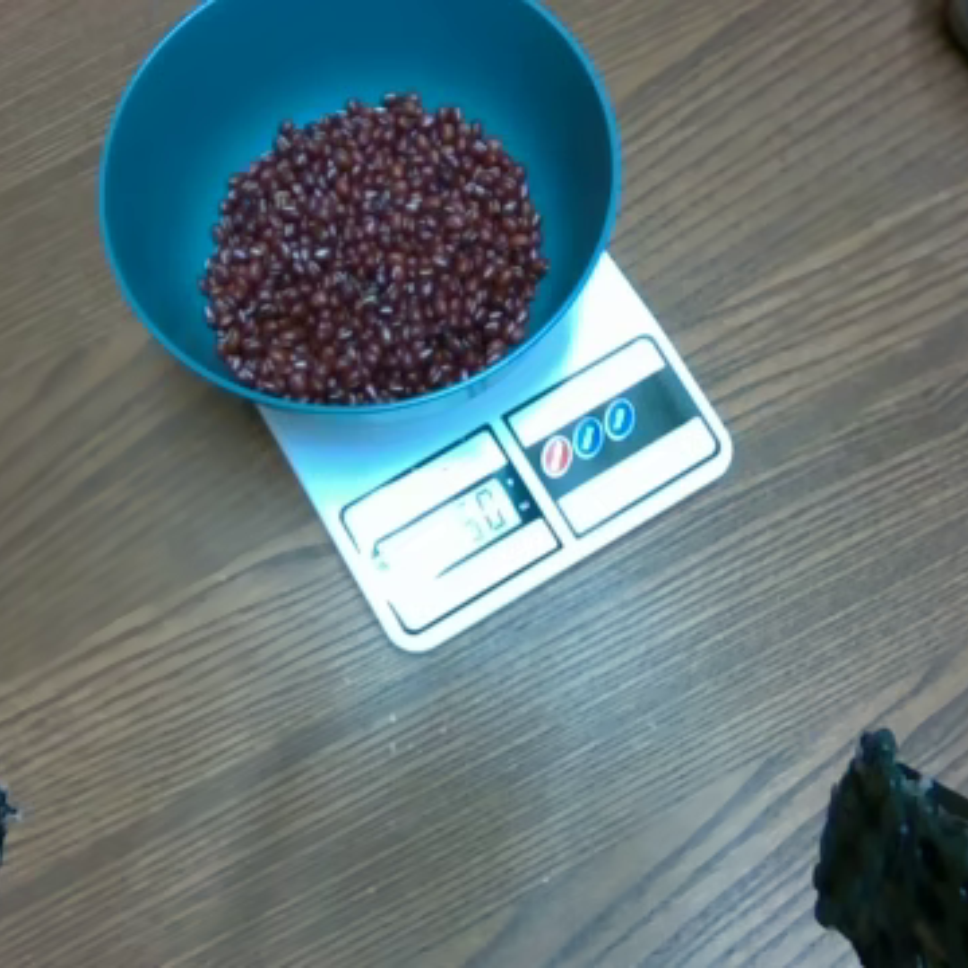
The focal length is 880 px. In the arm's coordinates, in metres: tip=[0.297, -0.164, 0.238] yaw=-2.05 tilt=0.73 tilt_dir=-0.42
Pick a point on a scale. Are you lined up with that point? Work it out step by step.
Scale: pixel (471, 493)
Where the gripper would land if lowered straight down: (454, 752)
Error right in the image ≈ 0.008 m
Error up in the image ≈ 0.095 m
Image right, in the arm's axes = (cos(yaw), sin(yaw)) = (cos(-2.05), sin(-2.05)) = (-0.461, -0.887)
Image up, in the arm's axes = (-sin(yaw), cos(yaw)) = (0.887, -0.461)
Move = error right * image right + error up * image up = 0.008 * (-0.461, -0.887) + 0.095 * (0.887, -0.461) = (0.081, -0.051) m
Target = tip + move = (0.297, -0.164) + (0.081, -0.051) = (0.378, -0.215) m
Length of the move = sqrt(0.081^2 + (-0.051)^2) = 0.096 m
Lined up (within 0.02 m)? 0.096 >= 0.02, so no
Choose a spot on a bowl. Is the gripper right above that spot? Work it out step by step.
Bowl: pixel (264, 63)
Where the gripper would land if lowered straight down: (454, 752)
Error right in the image ≈ -0.069 m
Error up in the image ≈ 0.245 m
Image right, in the arm's axes = (cos(yaw), sin(yaw)) = (cos(-2.05), sin(-2.05)) = (-0.461, -0.887)
Image up, in the arm's axes = (-sin(yaw), cos(yaw)) = (0.887, -0.461)
Move = error right * image right + error up * image up = -0.069 * (-0.461, -0.887) + 0.245 * (0.887, -0.461) = (0.249, -0.052) m
Target = tip + move = (0.297, -0.164) + (0.249, -0.052) = (0.546, -0.216) m
Length of the move = sqrt(0.249^2 + (-0.052)^2) = 0.254 m
Lined up (within 0.02 m)? 0.254 >= 0.02, so no
